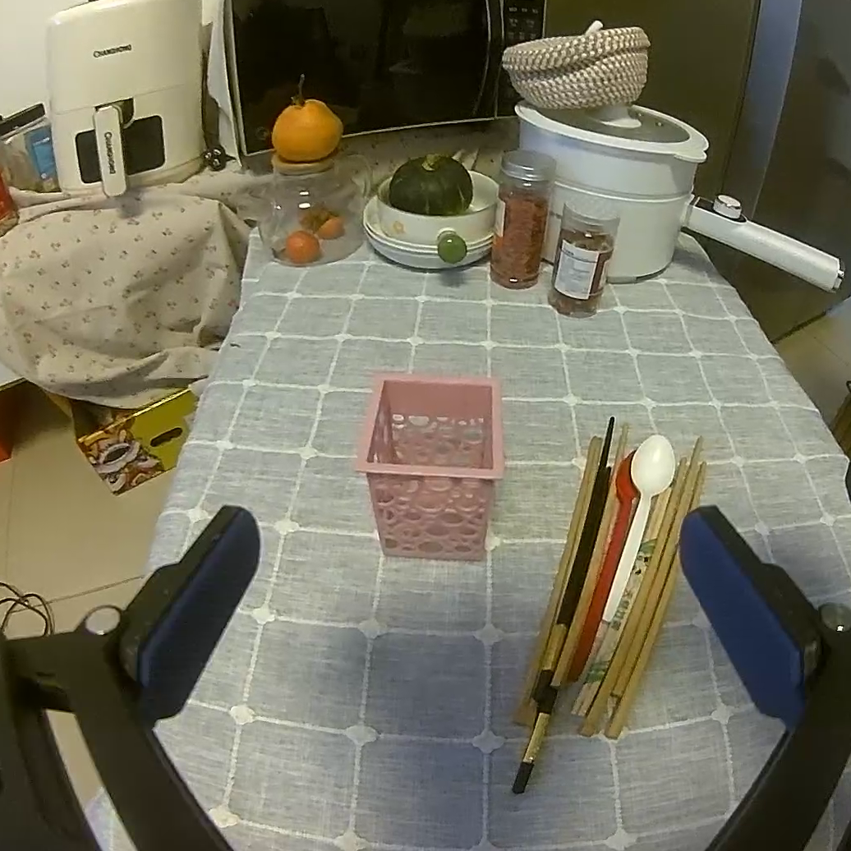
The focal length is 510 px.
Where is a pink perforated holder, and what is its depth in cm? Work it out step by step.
Pixel: (432, 433)
Opposite edges: (425, 557), (434, 377)
Size in pixels = sqrt((434 - 425)^2 + (557 - 377)^2) = 180 px
True size ≈ 11.6 cm
Depth = focal length * true size / size in pixels = 510 * 11.6 / 180 = 32.9 cm
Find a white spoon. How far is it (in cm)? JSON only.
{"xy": [655, 462], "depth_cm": 36.1}
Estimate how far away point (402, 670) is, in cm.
25.8
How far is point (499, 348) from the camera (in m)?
0.48
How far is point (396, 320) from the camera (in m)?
0.51
